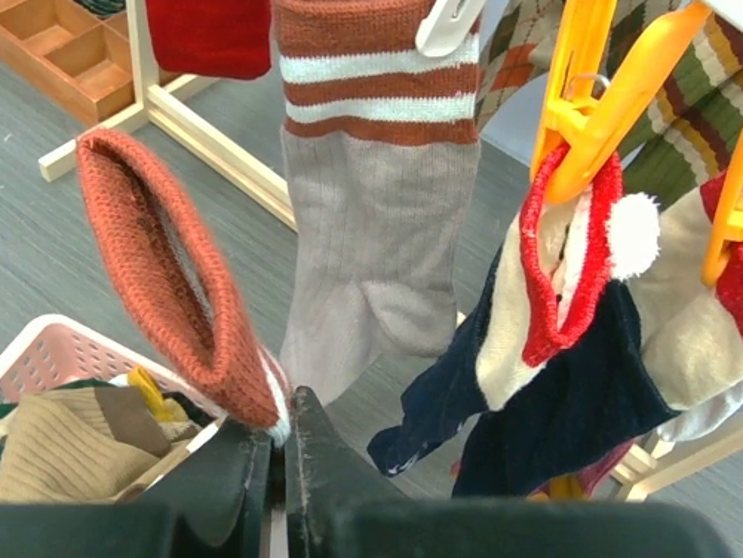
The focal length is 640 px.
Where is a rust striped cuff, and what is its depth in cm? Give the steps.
Location: (368, 88)
Endpoints: (280, 64), (478, 58)
Span in pixels = √((478 − 280)² + (64 − 58)²) = 198 px
Physical span ≈ 6.1 cm
Distance = focal length × physical span / span in pixels = 640 × 6.1 / 198 = 19.7 cm
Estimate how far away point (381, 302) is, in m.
0.29
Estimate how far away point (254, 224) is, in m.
0.64
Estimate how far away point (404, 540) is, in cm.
3.3
